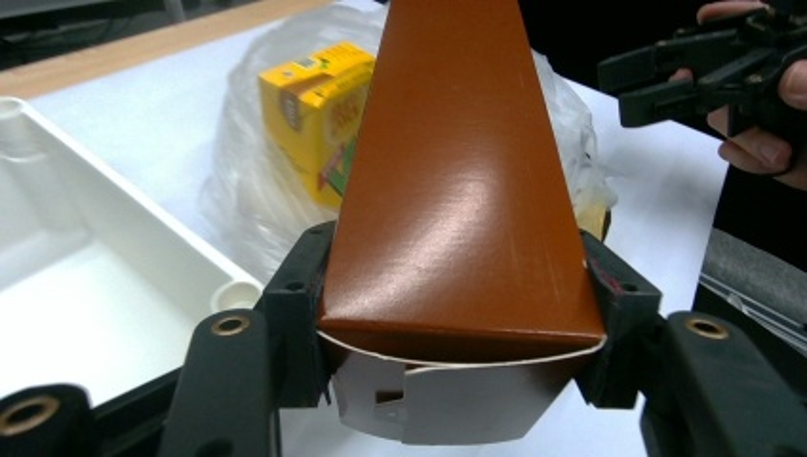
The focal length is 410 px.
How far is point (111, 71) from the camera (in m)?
0.400
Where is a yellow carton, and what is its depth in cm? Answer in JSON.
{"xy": [314, 90], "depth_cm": 19.7}
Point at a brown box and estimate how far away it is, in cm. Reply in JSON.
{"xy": [461, 324], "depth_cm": 7.5}
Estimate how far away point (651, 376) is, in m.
0.070
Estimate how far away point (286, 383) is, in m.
0.078
